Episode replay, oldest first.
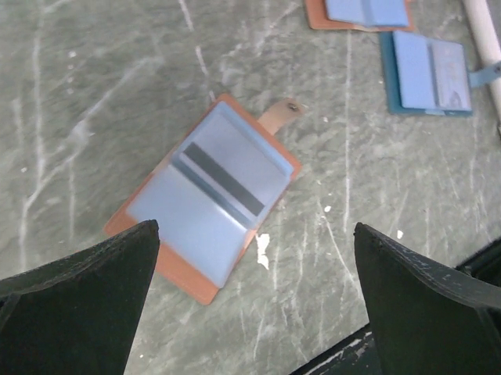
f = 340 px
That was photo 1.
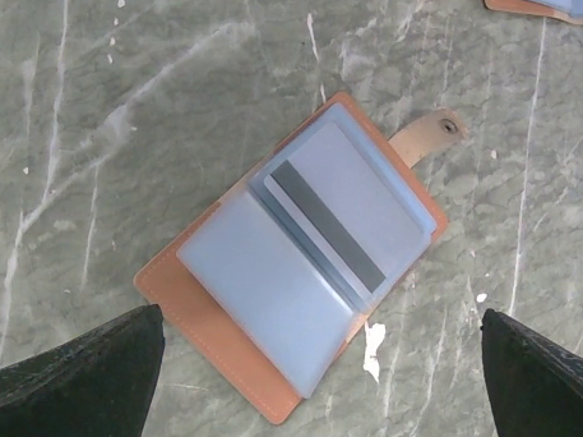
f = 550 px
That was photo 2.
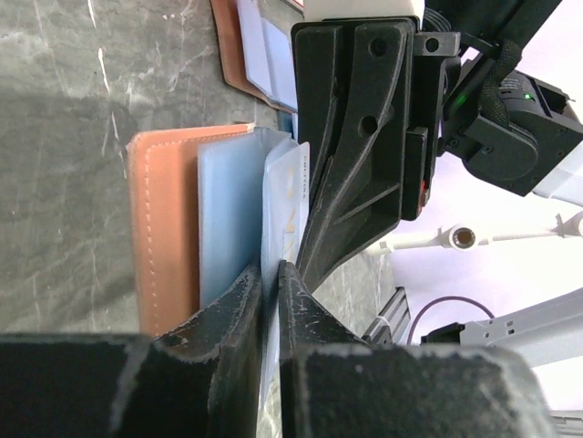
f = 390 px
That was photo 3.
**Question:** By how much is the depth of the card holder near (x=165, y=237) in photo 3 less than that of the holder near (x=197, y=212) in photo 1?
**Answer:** 0.169 m

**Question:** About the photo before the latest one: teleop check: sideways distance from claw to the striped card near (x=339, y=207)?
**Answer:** right 0.003 m

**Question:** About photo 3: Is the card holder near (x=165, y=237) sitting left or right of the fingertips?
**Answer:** left

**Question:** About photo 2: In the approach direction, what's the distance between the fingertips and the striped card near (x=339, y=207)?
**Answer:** approximately 0.129 m

